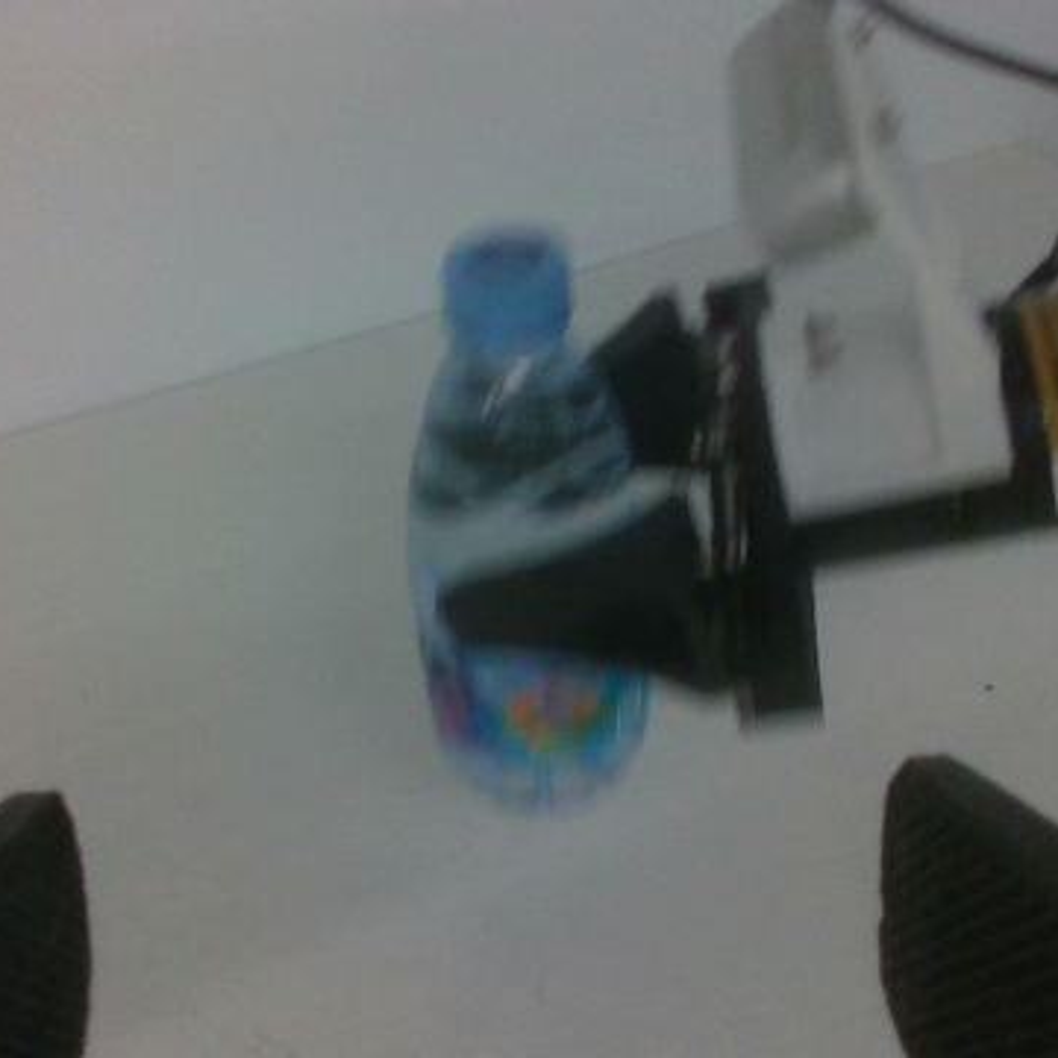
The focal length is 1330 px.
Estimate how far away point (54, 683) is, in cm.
52.5
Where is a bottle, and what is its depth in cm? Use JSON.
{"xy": [524, 454], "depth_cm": 33.2}
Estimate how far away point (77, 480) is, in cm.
62.9
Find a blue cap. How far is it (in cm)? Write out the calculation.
Pixel: (504, 265)
Opposite edges: (445, 288), (568, 288)
Apparent size = 568 - 445 = 123 px
Actual size ≈ 3.1 cm
Depth = focal length × actual size / apparent size = 1330 × 3.1 / 123 = 33.5 cm
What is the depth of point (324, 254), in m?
0.67
